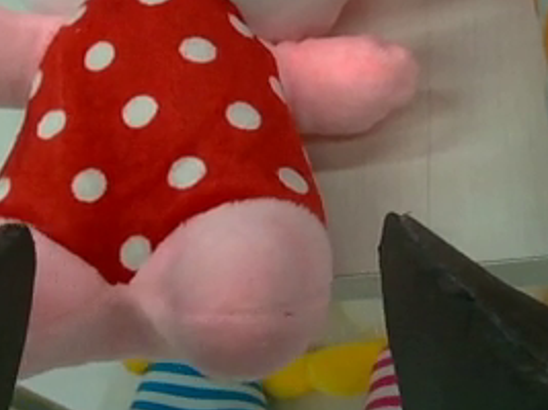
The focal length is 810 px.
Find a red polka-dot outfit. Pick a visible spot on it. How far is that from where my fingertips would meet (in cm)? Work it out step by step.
Where the fingertips would meet: pixel (205, 239), depth ~ 14.9 cm
Red polka-dot outfit: pixel (159, 119), depth ~ 17.9 cm
Forward = object depth - fingertip depth = 17.9 - 14.9 = 3.0 cm
Right of the fingertips ~ -1.1 cm
Down from the fingertips ~ -2.2 cm
Straight-line distance = sqrt(forward**2 + right**2 + down**2) = sqrt(3.0**2 + (-1.1)**2 + (-2.2)**2) = 3.9 cm
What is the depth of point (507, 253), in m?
0.190
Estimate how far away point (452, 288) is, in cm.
10.5
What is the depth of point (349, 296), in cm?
21.3
